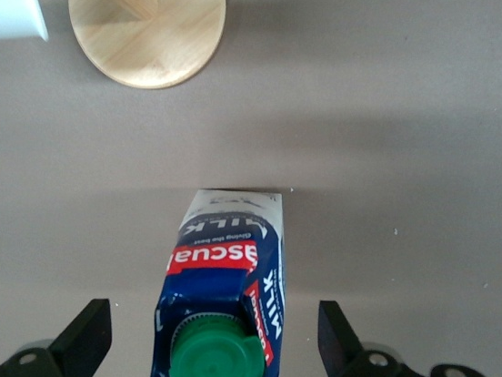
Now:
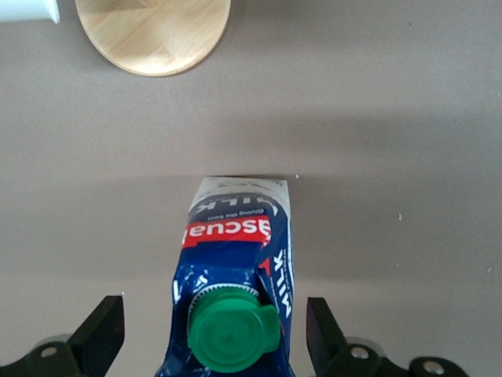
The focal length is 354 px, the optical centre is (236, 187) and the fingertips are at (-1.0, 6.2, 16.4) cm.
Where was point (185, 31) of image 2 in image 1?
[180, 44]
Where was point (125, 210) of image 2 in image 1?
[119, 222]
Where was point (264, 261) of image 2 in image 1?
[250, 286]
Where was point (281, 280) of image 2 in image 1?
[271, 300]
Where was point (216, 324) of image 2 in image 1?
[198, 355]
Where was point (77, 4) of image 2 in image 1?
[71, 16]
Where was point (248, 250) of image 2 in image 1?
[233, 278]
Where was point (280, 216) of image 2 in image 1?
[269, 237]
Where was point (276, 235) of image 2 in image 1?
[264, 257]
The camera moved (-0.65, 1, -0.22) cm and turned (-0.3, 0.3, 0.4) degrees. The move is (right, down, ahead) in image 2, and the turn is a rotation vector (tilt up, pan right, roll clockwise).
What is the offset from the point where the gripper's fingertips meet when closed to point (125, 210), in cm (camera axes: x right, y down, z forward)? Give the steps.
Same point in image 1: (119, 222)
Lens distortion: small
Corrected for the turn = (119, 222) rotated by (0.3, -0.3, -0.4) degrees = (117, 221)
Shift in y = 221 - 210 = 11 px
Pixels from centre = 221 - 187 = 34 px
Depth = (focal length × move down - pixels from centre × move ahead) / shift = (354 × 1 - 34 × (-0.22)) / 11 = (354 - (-7.48)) / 11 = 361.48 / 11 = 32.9 cm
Right of the camera = (x - centre x) × depth / focal length = (125 - 236) × 32.9 / 354 = -10.3 cm
Down from the camera = (y - centre y) × depth / focal length = (210 - 187) × 32.9 / 354 = 2.1 cm
From the fingertips = (right, down, depth) - fingertips = (-10.3, 2.1, 32.9) - (-1.0, 6.2, 16.4) = (-9.3, -4.1, 16.5) cm
Is that point where the fingertips would close? no
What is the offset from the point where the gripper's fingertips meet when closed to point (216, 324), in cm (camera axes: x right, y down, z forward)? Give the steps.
Same point in image 1: (198, 355)
Lens distortion: small
Corrected for the turn = (198, 355) rotated by (0.3, -0.3, -0.4) degrees = (197, 353)
Shift in y = 353 - 324 = 29 px
Pixels from centre = 353 - 187 = 166 px
Depth = (focal length × move down - pixels from centre × move ahead) / shift = (354 × 1 - 166 × (-0.22)) / 29 = (354 - (-36.52)) / 29 = 390.52 / 29 = 13.5 cm
Right of the camera = (x - centre x) × depth / focal length = (216 - 236) × 13.5 / 354 = -0.8 cm
Down from the camera = (y - centre y) × depth / focal length = (324 - 187) × 13.5 / 354 = 5.2 cm
From the fingertips = (right, down, depth) - fingertips = (-0.8, 5.2, 13.5) - (-1.0, 6.2, 16.4) = (0.2, -1.0, -2.9) cm
Is that point where the fingertips would close? maybe
